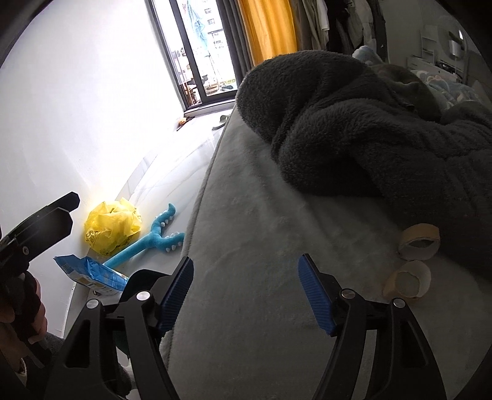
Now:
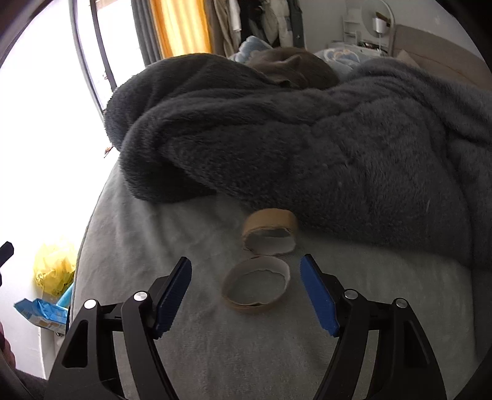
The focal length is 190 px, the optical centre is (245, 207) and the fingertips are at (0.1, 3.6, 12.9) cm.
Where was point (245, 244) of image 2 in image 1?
[400, 249]
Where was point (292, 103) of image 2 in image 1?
[433, 136]
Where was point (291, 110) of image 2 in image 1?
[434, 142]
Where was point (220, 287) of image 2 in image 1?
[380, 284]
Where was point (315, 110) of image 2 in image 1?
[445, 147]
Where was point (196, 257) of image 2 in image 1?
[359, 254]
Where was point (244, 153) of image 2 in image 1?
[423, 175]
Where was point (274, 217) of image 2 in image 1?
[433, 231]
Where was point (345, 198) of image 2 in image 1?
[466, 226]
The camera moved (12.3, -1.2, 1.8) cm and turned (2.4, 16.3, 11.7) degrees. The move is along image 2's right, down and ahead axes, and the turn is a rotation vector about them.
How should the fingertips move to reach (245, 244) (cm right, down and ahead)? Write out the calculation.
Same point in image 1: (400, 249)
Lens distortion: too large to triangulate
Depth by eye: about 16.6 cm
Right of the camera = (x - centre x) * depth / focal length = (245 - 245) * 16.6 / 190 = 0.0 cm
Down from the camera = (y - centre y) * depth / focal length = (244 - 207) * 16.6 / 190 = 3.2 cm
From the fingertips = (right, down, depth) - fingertips = (0.0, 3.2, 16.6) - (0.1, 3.6, 12.9) = (-0.1, -0.4, 3.7) cm
Between the fingers? no
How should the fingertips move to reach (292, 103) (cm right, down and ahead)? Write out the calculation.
Same point in image 1: (433, 136)
Lens distortion: too large to triangulate
Depth by eye: about 18.7 cm
Right of the camera: about 5.3 cm
Down from the camera: about -11.8 cm
From the fingertips = (right, down, depth) - fingertips = (5.3, -11.8, 18.7) - (0.1, 3.6, 12.9) = (5.2, -15.4, 5.8) cm
Between the fingers? no
